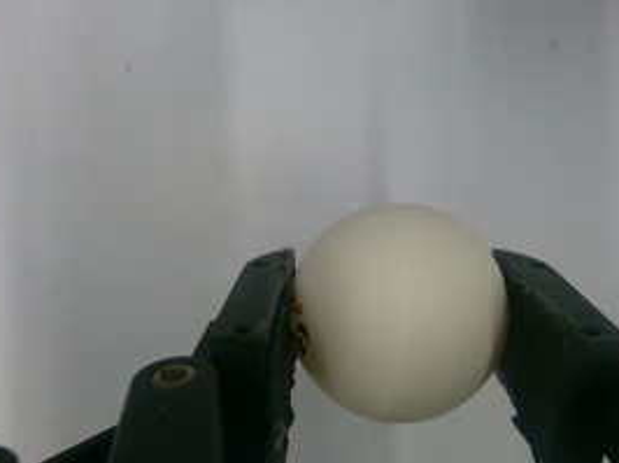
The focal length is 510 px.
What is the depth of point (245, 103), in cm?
16.3
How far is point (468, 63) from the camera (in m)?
0.161
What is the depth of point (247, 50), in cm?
16.3
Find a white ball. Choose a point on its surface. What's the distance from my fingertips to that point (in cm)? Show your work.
Where the fingertips would meet: pixel (392, 291), depth ≈ 11.4 cm
White ball: pixel (399, 280), depth ≈ 7.1 cm
Forward = object depth - fingertip depth = 7.1 - 11.4 = -4.3 cm
Right of the fingertips ≈ -0.3 cm
Down from the fingertips ≈ -0.4 cm
Distance = √(forward² + right² + down²) = √((-4.3)² + (-0.3)² + (-0.4)²) = 4.3 cm
